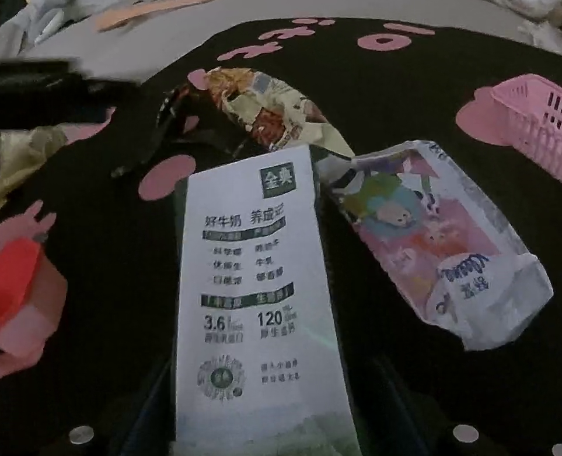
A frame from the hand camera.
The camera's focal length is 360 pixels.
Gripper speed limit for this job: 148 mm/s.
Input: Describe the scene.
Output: A white carton with Chinese text lies on a black cloth with pink patterns. Crumpled, colorful wrappers lie beyond it and to its right. A red object is partly visible at the left edge, and part of a pink basket shows at the right.
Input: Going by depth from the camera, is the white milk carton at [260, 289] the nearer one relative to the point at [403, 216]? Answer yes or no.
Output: Yes
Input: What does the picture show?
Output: It shows a white carton and some crumpled wrappers on a dark cloth with pink patterns.
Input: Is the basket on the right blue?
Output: No, it's pink.
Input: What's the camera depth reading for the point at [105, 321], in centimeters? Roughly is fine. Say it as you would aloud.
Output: Sixteen centimetres
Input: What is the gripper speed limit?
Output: The gripper speed limit is 148 mm/s.
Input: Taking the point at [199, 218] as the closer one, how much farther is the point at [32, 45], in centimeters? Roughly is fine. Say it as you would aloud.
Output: One hundred five centimetres
